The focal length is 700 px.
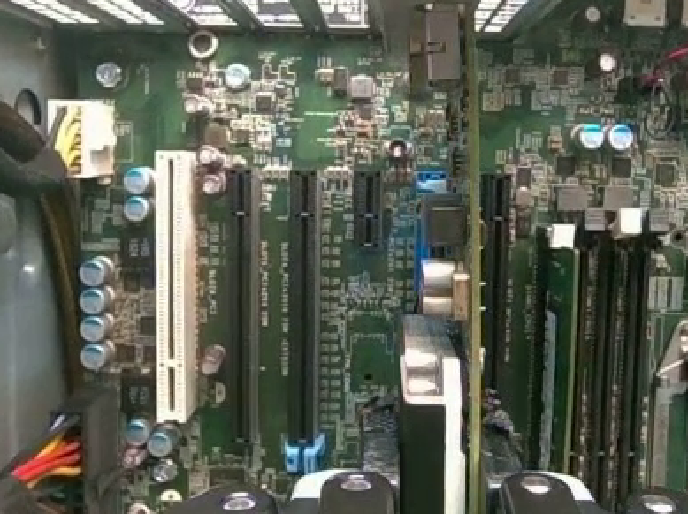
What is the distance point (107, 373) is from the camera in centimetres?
24.0

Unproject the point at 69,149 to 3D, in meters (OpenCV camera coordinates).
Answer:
(-0.078, -0.031, 0.203)

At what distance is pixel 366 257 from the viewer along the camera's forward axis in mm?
232

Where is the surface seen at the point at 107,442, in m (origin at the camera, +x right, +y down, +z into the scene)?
(-0.075, 0.059, 0.231)

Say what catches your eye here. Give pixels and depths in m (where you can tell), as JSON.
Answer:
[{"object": "green motherboard", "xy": [329, 136], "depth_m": 0.228}, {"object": "gpu", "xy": [432, 391]}]

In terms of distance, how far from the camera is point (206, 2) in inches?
7.44

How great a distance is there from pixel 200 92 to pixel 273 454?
12.3 cm

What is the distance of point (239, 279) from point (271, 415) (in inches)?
1.90

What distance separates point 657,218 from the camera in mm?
206

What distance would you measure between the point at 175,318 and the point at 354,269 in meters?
0.059

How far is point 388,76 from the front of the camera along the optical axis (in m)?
0.224

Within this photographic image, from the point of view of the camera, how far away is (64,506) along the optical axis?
0.221m

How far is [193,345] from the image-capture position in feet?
0.768

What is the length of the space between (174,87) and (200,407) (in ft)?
0.350

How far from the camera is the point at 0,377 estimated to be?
0.208 meters
